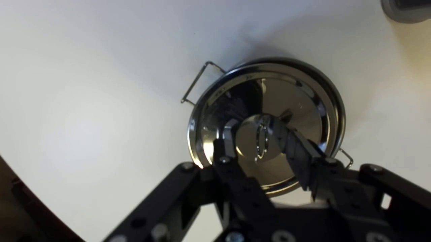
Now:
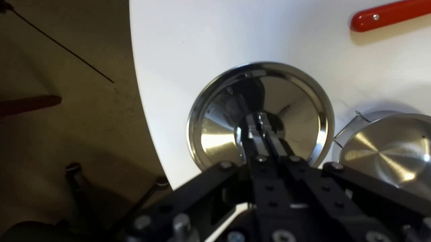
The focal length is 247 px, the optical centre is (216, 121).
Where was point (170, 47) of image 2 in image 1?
out of view
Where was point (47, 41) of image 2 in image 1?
out of view
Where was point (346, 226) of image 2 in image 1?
on the gripper
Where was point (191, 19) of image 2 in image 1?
out of view
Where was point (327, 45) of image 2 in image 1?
out of view
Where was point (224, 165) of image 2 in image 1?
on the gripper
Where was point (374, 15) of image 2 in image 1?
out of view
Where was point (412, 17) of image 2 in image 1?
out of view
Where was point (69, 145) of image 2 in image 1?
hidden
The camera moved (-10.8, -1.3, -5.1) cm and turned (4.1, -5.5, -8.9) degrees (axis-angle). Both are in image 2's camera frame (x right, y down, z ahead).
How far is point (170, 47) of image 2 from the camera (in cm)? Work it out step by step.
Match in image 1: out of view, so can't triangulate
Depth by eye ≈ 25.9 cm
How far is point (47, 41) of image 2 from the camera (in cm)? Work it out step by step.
Match in image 1: out of view, so can't triangulate
Depth by eye ≈ 114.2 cm
